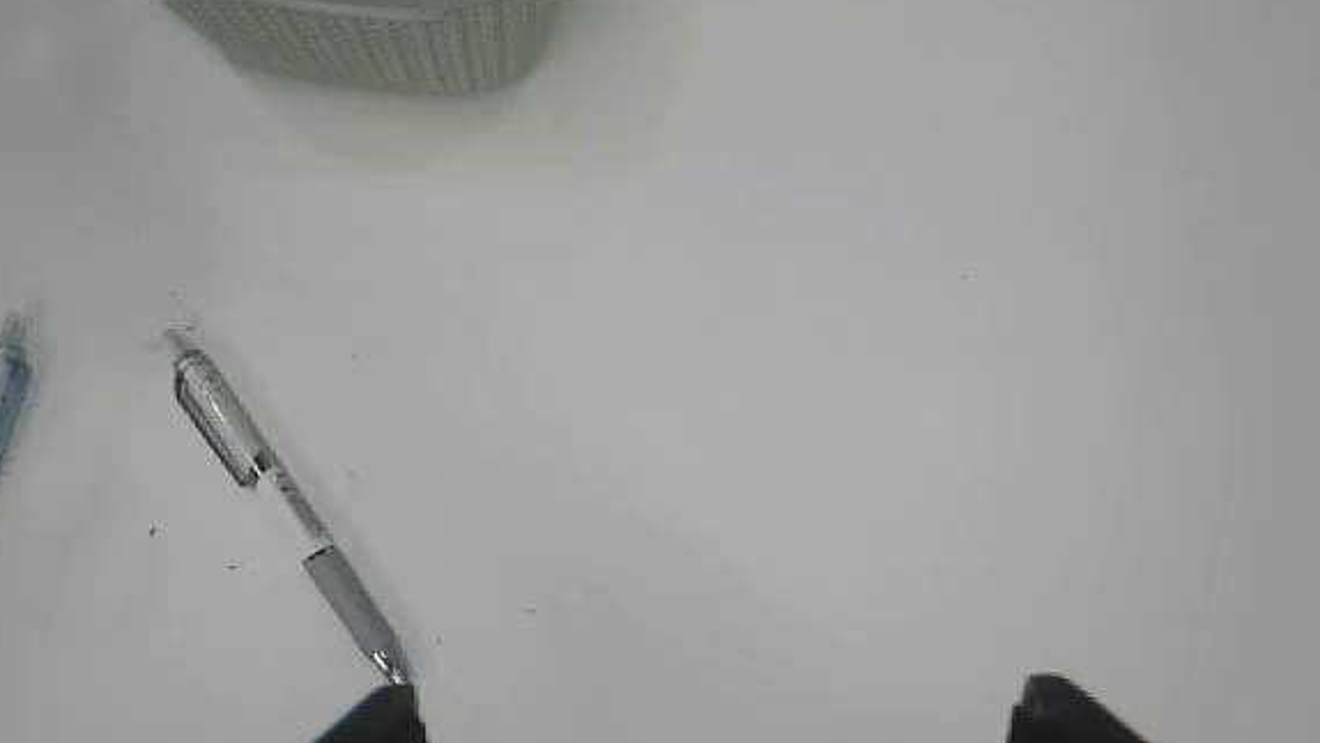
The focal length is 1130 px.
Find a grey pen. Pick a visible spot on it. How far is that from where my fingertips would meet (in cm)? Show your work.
Where the fingertips would meet: pixel (713, 713), depth ≈ 12.1 cm
Grey pen: pixel (201, 387), depth ≈ 39.1 cm
Forward = object depth − fingertip depth = 39.1 − 12.1 = 27.0 cm
Right of the fingertips ≈ -17.9 cm
Down from the fingertips ≈ -5.6 cm
Distance = √(forward² + right² + down²) = √(27.0² + (-17.9)² + (-5.6)²) = 32.9 cm
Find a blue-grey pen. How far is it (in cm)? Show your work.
Location: (8, 371)
Opposite edges: (6, 316), (6, 452)
Span in the image = 452 − 316 = 136 px
True span ≈ 4.8 cm
Distance = focal length × true span / span in the image = 1130 × 4.8 / 136 = 39.9 cm
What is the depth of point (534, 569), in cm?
40.2
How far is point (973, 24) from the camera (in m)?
0.451
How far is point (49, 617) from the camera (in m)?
0.382
